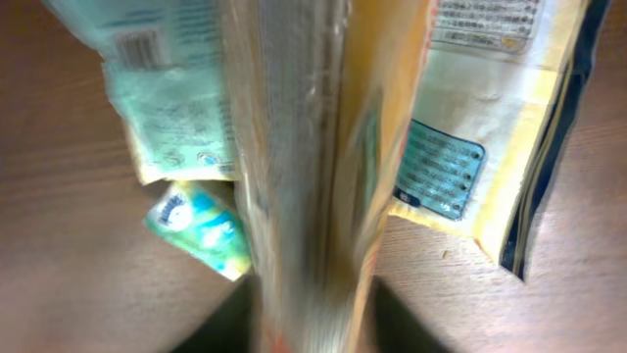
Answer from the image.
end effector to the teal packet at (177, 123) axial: 7.8 centimeters
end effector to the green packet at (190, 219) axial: 9.7 centimeters
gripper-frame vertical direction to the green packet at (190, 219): down
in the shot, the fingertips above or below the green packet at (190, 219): below
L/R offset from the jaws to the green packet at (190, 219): 7.6 centimeters to the left
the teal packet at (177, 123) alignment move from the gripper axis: 6.5 centimeters to the left, then 3.0 centimeters up
